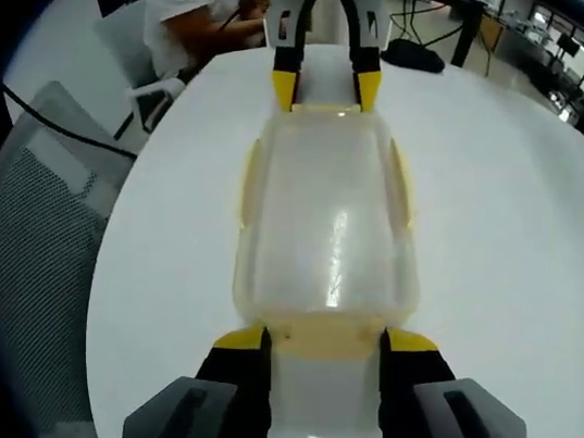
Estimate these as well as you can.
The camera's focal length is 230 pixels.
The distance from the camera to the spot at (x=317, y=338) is 11.2 cm.
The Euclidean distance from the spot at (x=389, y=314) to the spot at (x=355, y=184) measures 8.6 cm.
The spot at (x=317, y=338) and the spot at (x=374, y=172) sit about 11.5 cm from each other.
